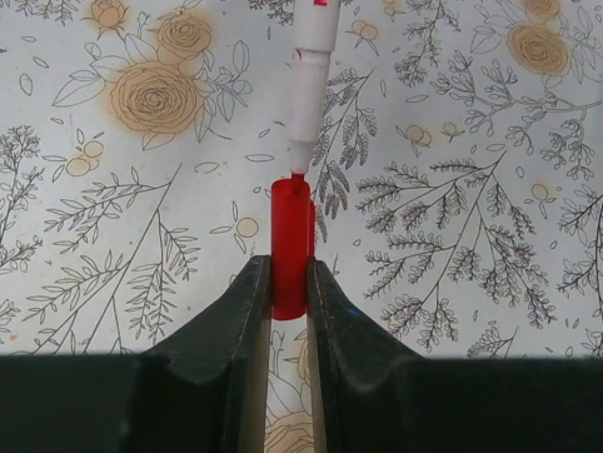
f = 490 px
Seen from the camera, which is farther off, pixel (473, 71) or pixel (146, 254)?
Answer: pixel (473, 71)
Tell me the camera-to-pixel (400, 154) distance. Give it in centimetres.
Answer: 23.9 centimeters
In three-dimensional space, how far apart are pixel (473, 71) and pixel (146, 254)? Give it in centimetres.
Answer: 19.8 centimeters
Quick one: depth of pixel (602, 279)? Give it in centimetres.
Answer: 23.4 centimeters
